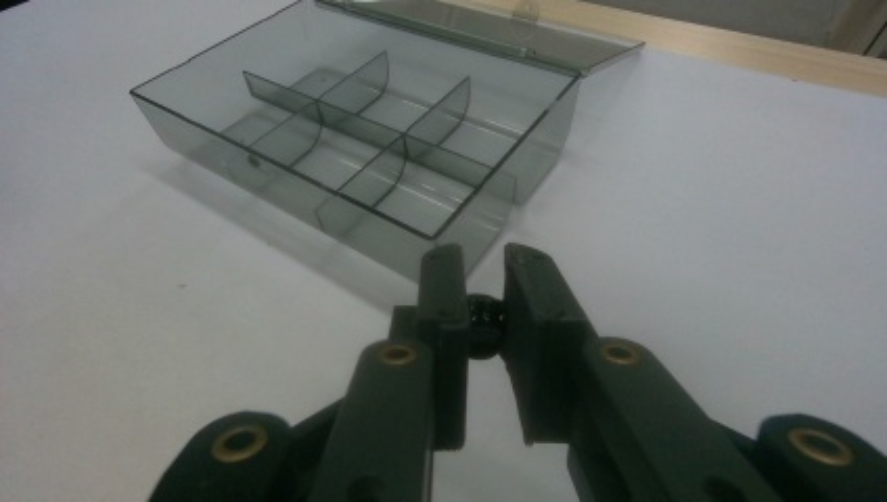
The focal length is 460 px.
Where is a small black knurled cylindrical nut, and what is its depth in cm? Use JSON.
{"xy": [484, 308], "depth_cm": 9.6}
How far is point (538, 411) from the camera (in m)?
0.076
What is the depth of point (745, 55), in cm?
34.2
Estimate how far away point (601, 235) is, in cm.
20.8
